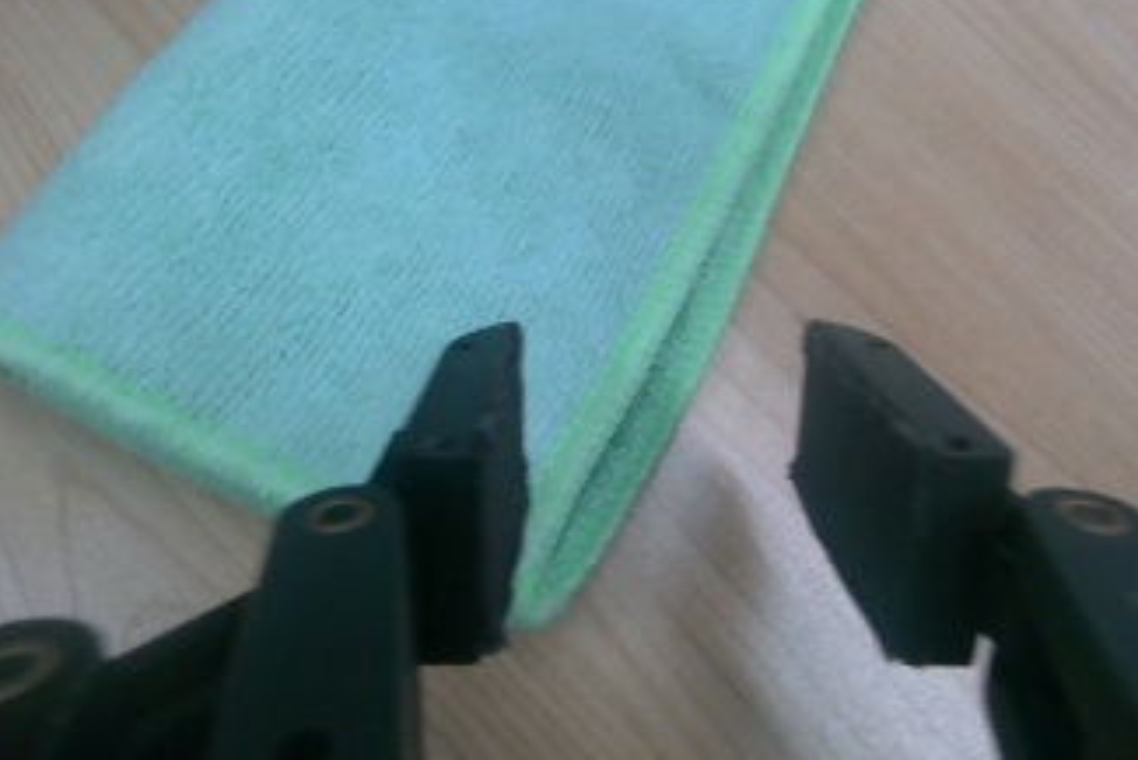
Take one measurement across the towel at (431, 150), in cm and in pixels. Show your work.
Actual size ≈ 13.0 cm
Edges: (177, 36), (736, 288)
Size in pixels = √((736 - 177)² + (288 - 36)²) = 613 px
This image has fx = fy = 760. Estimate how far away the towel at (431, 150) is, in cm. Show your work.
Distance = focal length · actual size / size in pixels = 760 · 13.0 / 613 = 16.1 cm
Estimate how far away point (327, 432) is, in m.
0.117
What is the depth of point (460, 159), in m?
0.156
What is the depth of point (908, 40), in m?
0.177
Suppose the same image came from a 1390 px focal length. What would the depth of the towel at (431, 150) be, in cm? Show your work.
Distance = focal length · actual size / size in pixels = 1390 · 13.0 / 613 = 29.5 cm
